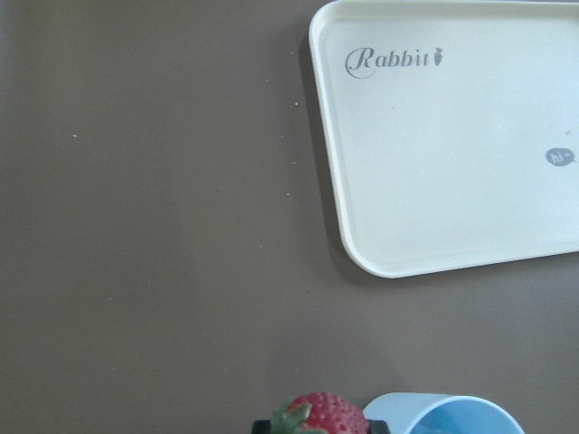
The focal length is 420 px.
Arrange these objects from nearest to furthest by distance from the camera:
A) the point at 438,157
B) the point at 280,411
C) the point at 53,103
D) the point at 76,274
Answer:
the point at 280,411
the point at 76,274
the point at 53,103
the point at 438,157

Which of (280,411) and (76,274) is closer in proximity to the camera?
(280,411)

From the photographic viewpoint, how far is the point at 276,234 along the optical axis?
290mm

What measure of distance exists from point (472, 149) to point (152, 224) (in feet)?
0.820

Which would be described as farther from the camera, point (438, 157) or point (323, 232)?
point (438, 157)

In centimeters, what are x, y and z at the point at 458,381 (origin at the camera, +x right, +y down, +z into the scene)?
(11.6, 11.1, 28.9)

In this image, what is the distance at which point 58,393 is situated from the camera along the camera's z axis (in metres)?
0.244

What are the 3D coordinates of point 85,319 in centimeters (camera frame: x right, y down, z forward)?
(-12.5, 6.1, 25.6)

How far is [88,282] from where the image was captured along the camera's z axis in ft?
0.857

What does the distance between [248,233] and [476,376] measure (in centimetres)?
18.7

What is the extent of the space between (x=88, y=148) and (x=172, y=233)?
8.0 cm

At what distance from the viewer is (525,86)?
0.360m

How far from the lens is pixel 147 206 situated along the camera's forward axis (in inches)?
10.98

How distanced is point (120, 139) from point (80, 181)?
0.038m

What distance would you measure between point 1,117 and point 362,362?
0.945 ft

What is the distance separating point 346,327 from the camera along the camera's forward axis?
0.284 metres

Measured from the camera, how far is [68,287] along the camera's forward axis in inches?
10.18

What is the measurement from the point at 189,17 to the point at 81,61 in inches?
3.33

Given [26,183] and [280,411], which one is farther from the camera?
[26,183]

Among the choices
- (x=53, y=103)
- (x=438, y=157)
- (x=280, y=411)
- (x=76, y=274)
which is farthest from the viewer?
(x=438, y=157)

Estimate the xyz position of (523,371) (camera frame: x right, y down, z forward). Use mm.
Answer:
(167, 109, 300)

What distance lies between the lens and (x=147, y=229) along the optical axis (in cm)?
27.5

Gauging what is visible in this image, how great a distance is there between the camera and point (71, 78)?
0.951 feet
